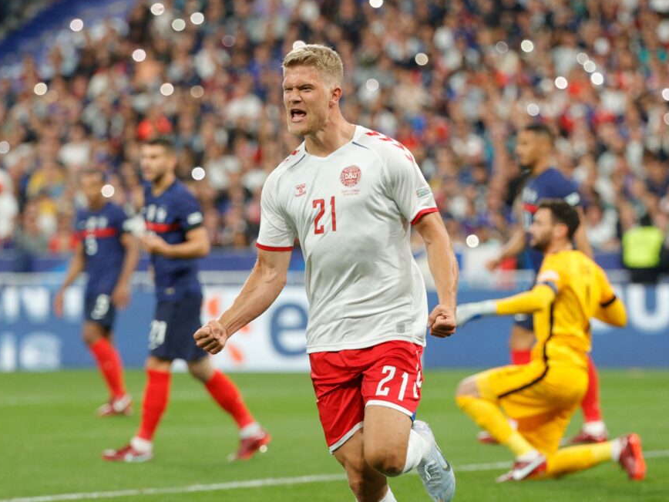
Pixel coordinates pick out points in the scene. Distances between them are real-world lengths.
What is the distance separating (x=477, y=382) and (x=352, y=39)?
32859 mm

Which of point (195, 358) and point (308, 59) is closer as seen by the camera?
point (308, 59)

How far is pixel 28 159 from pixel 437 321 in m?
37.6

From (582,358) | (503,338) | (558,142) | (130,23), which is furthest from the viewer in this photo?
(130,23)

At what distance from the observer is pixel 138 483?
17.2 meters

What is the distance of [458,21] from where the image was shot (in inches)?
1917

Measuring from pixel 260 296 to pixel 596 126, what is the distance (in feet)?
104

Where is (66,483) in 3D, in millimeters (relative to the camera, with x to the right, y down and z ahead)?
(-1784, 1545, 17218)

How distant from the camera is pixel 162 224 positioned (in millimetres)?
20098

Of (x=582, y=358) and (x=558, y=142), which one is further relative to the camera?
(x=558, y=142)

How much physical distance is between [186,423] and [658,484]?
866cm

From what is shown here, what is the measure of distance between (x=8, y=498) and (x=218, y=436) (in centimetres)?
663

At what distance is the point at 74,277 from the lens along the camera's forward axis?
27.5 meters

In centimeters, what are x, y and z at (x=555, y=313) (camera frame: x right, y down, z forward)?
(145, 41, 1704)

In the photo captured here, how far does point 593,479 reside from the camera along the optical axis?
57.0 ft

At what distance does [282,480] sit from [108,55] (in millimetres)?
35528

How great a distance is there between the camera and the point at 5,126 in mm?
50696

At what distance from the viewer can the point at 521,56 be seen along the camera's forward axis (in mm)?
46847

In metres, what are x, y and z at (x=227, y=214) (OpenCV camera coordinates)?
(-1.74, -0.59, 42.05)

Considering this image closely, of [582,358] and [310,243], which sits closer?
[310,243]

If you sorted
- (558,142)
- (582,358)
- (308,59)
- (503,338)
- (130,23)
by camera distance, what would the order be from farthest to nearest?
1. (130,23)
2. (558,142)
3. (503,338)
4. (582,358)
5. (308,59)

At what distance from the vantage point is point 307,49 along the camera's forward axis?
38.5 ft

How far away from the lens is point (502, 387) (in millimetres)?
16885
